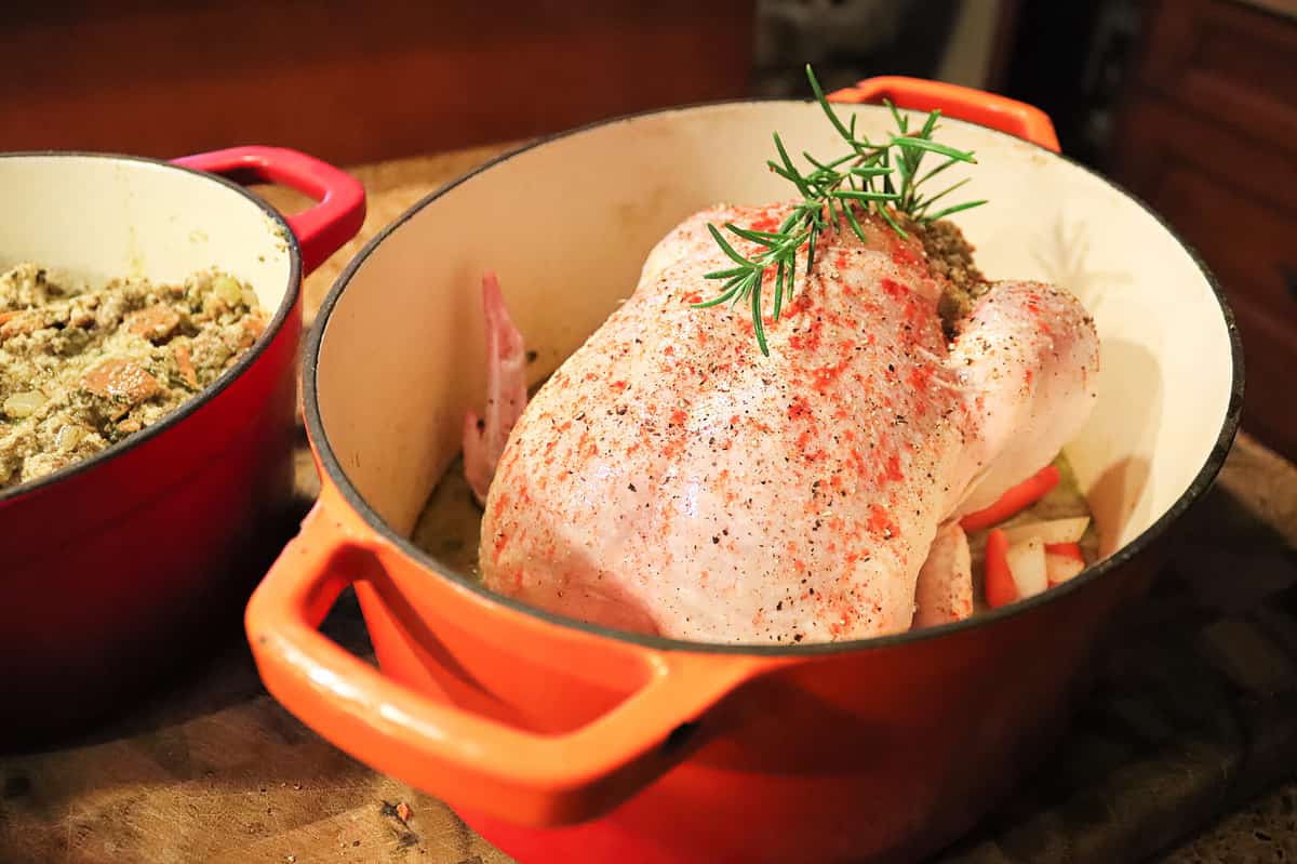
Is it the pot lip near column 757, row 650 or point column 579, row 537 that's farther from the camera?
The more distant is point column 579, row 537.

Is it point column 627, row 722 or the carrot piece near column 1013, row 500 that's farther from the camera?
The more distant is the carrot piece near column 1013, row 500.

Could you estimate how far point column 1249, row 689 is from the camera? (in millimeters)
Its depth is about 562 millimeters.

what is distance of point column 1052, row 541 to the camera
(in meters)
Estimated at 0.617 meters.

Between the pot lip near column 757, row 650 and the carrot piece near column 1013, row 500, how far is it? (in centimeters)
Looks like 24.5 centimeters.

